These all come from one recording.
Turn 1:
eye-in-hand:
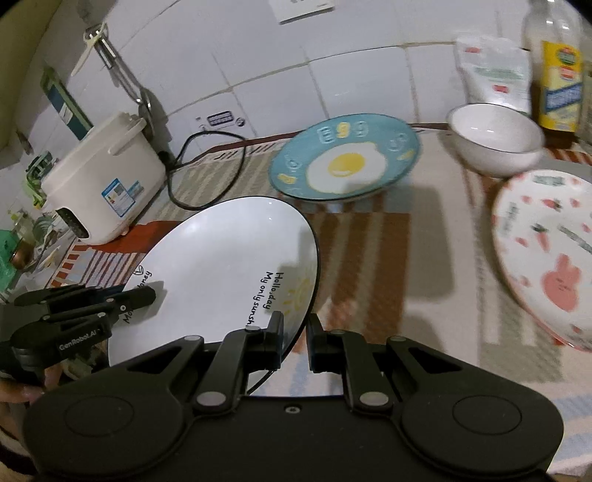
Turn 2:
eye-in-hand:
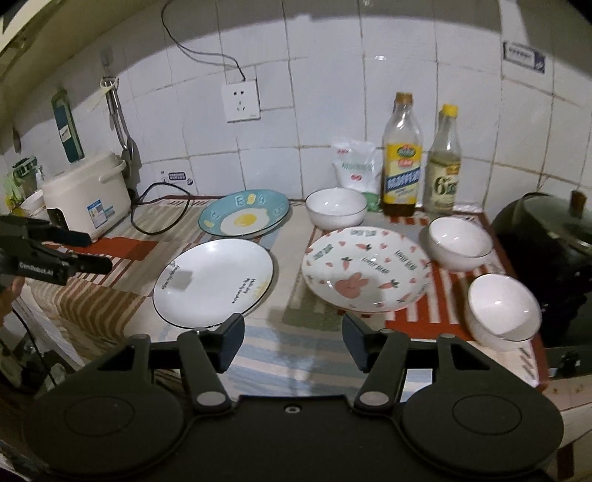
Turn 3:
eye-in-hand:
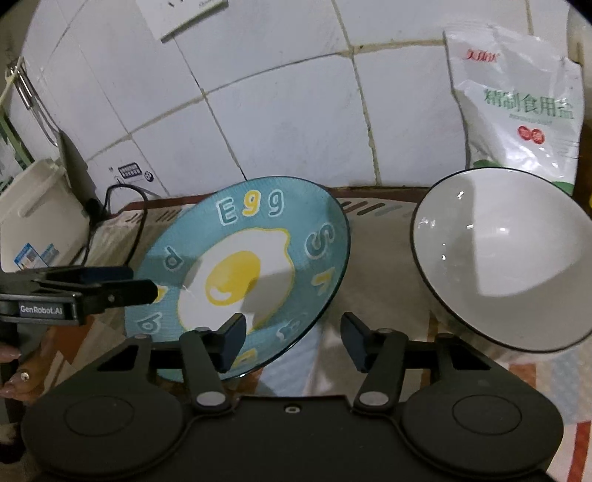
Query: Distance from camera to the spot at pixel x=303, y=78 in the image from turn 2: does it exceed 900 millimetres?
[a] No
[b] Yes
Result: a
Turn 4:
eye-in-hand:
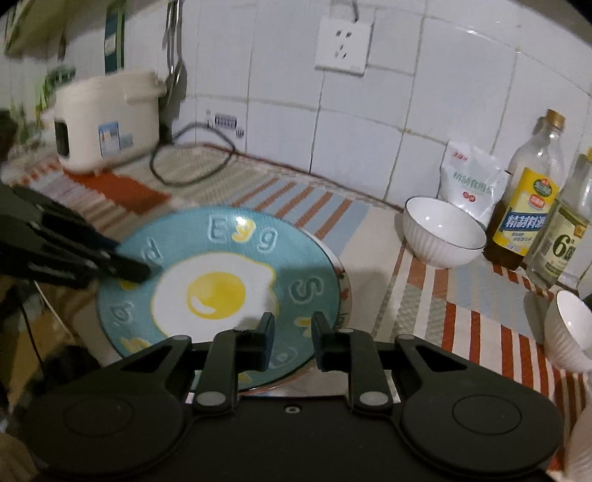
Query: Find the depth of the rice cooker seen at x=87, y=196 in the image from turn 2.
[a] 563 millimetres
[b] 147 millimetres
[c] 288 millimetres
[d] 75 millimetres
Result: a
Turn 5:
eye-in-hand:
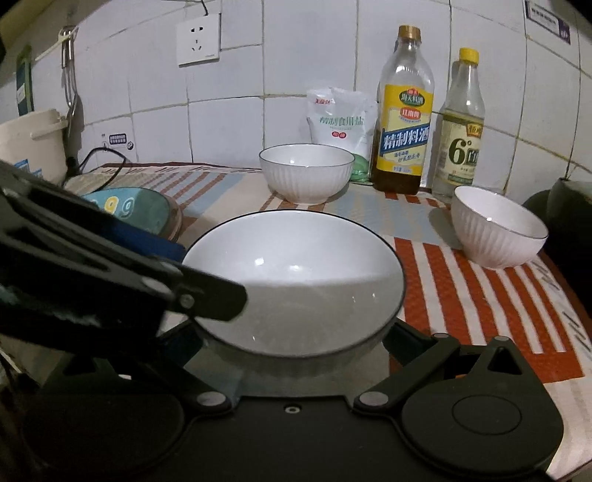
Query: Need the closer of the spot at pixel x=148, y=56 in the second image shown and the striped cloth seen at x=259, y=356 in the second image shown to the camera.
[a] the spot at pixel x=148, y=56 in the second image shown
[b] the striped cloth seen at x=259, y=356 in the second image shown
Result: b
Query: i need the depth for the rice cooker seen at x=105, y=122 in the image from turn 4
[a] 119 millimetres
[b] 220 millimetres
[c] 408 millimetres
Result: c
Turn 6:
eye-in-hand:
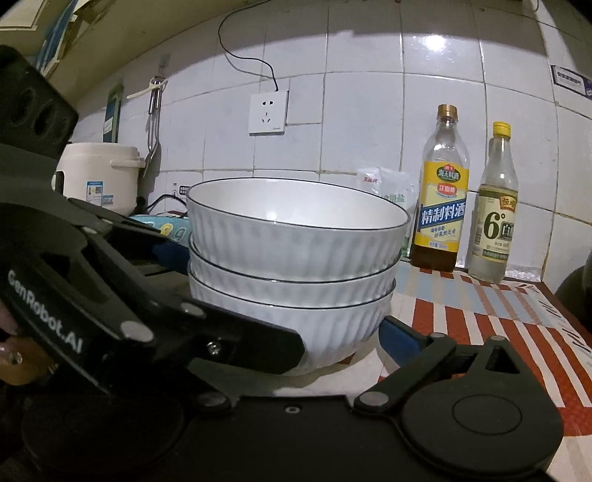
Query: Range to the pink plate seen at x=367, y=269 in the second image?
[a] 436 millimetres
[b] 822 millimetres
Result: a
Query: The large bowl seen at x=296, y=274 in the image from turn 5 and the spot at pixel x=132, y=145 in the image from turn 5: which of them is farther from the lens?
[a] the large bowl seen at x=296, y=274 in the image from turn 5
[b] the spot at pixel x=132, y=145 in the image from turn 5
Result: b
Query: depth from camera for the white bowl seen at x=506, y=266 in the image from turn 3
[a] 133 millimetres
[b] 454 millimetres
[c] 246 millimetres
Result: a
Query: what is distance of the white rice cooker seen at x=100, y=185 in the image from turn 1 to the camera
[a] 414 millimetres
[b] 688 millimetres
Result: a
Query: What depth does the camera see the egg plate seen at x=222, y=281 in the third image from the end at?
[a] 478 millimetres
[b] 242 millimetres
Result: b
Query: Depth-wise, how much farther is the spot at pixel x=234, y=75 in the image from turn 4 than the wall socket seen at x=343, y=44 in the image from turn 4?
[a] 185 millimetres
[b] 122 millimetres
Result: b
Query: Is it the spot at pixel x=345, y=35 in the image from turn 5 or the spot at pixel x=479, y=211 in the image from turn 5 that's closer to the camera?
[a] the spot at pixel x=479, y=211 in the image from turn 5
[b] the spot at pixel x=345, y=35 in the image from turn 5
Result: a
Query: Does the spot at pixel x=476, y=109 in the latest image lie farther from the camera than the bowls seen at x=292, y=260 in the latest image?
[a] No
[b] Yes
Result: b
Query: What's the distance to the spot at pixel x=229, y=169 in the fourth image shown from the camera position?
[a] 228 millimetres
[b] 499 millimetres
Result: b
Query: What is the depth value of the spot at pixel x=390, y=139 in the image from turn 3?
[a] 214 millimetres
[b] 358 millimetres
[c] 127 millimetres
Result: a
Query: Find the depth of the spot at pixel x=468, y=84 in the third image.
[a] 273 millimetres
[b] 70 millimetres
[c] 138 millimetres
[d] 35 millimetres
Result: c
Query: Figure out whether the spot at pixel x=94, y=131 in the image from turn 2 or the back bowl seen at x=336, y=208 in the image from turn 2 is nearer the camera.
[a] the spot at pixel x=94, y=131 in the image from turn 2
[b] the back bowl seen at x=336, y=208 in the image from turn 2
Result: b
